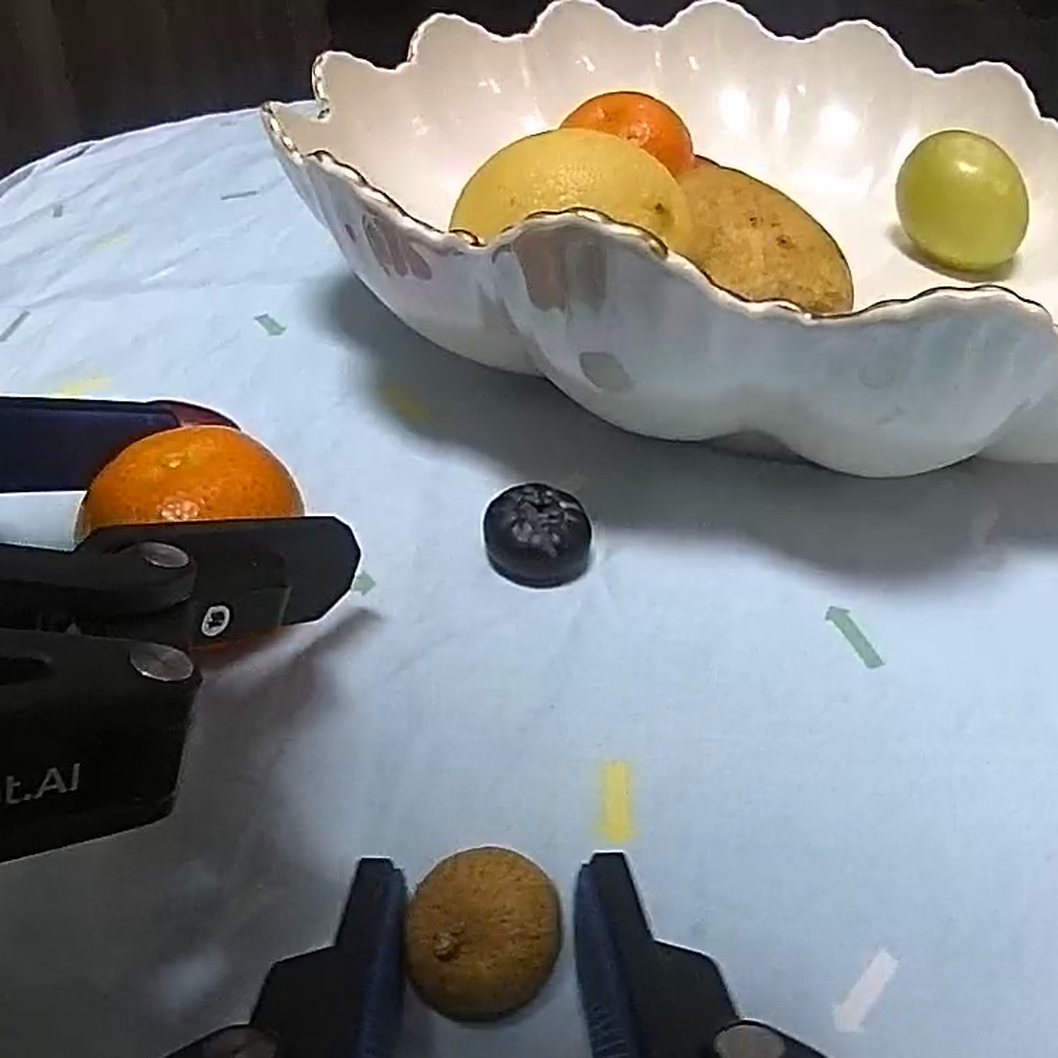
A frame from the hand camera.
Which direction, left or right, in the image should the green fruit near (959, 192) be carried to place it onto the dark blueberry-like fruit near (533, 525)?

left

In Hebrew reading order, which of the dark blueberry-like fruit near (533, 525) or the green fruit near (959, 192) would be read last?

the dark blueberry-like fruit

